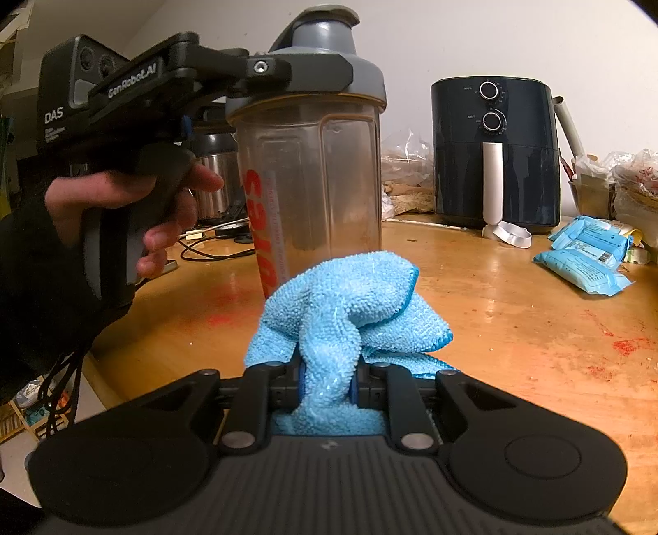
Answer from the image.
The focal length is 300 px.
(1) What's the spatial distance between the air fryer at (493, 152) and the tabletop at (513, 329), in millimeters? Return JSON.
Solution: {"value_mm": 322}
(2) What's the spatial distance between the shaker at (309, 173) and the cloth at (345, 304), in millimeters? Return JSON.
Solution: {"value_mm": 71}
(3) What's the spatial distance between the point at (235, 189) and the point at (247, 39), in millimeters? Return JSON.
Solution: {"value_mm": 965}
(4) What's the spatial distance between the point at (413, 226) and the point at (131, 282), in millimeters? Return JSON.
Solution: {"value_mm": 488}
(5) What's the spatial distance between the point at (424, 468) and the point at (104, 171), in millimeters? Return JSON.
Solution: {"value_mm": 186}
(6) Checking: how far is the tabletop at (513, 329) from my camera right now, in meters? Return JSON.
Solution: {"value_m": 0.200}
